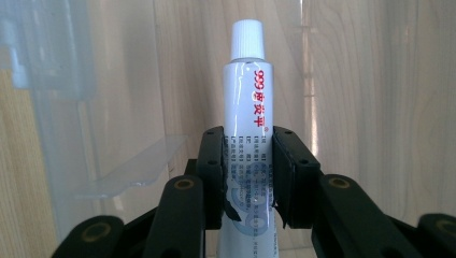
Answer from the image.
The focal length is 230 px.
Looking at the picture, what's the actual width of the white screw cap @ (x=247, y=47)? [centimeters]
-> 1.4 centimeters
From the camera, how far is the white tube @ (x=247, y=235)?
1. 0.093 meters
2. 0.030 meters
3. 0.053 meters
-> 1
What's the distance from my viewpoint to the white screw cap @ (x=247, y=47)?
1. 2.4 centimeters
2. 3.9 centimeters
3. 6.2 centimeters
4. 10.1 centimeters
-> 4
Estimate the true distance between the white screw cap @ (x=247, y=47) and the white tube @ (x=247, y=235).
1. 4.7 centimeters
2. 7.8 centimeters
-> 2
